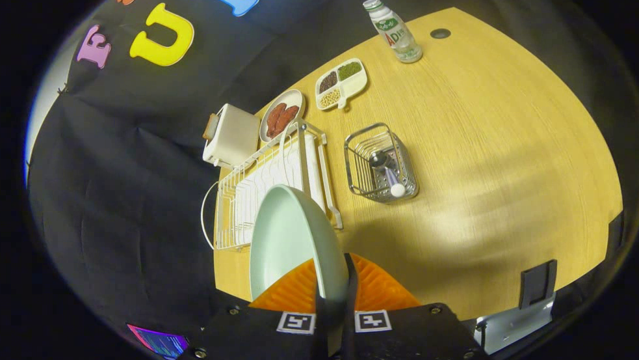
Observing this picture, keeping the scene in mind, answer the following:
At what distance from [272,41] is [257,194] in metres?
0.58

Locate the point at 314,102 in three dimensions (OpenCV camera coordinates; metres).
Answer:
(-0.018, -0.246, 0.558)

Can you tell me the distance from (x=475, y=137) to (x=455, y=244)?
184 mm

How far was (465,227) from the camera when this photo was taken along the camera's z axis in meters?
0.23

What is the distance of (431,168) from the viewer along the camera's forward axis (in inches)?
11.59

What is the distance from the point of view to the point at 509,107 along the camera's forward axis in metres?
0.21

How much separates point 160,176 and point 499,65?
135.3 centimetres

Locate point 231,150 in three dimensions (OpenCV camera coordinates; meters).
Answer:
(-0.267, -0.101, 0.602)

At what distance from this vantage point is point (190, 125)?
2.919 feet

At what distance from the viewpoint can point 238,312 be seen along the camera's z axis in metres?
0.07

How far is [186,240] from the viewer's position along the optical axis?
0.92 metres

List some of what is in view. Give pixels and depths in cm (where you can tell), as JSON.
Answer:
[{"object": "wooden table", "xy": [489, 144], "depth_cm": 23.4}, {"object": "white wire dish rack", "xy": [255, 183]}, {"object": "metal clamp", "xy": [519, 314]}, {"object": "plastic bottle", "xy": [393, 30], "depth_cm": 28.7}, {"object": "pale green plate", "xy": [288, 243]}, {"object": "small wire basket", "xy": [380, 163]}]

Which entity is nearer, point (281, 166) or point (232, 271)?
point (281, 166)

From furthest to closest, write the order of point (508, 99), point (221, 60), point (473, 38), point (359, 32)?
point (221, 60)
point (359, 32)
point (473, 38)
point (508, 99)

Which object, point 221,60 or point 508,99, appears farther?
point 221,60

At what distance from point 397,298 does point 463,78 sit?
1.333ft

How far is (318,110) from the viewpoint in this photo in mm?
532

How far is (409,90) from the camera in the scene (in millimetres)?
356
